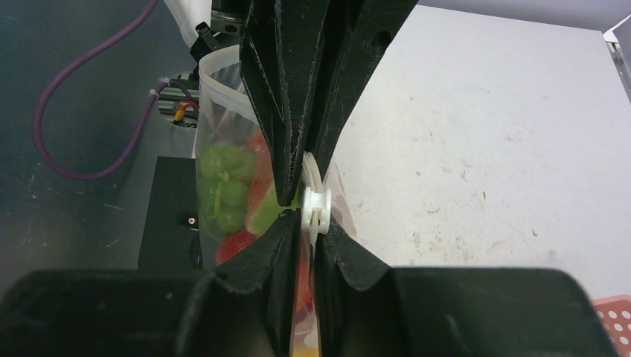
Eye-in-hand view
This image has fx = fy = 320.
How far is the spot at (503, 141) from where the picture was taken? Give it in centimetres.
54.2 cm, roughly.
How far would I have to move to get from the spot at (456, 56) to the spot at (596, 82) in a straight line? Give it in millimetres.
The distance is about 299 mm.
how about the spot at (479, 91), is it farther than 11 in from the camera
yes
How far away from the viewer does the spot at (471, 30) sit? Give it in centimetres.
Its depth is about 63.0 cm.
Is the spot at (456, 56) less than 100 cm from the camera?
yes
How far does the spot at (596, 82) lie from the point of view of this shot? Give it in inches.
About 24.9 in from the camera.
